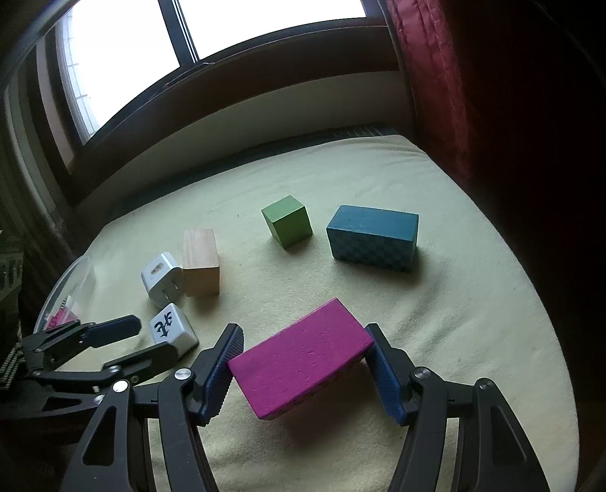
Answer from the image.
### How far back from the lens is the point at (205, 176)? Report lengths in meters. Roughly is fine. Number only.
0.39

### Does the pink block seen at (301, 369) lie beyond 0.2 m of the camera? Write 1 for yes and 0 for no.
0

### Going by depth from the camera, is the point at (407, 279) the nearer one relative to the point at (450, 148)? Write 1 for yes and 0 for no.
1

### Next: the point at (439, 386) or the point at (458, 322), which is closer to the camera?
point at (439, 386)

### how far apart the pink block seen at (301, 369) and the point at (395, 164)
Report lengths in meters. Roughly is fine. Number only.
0.23

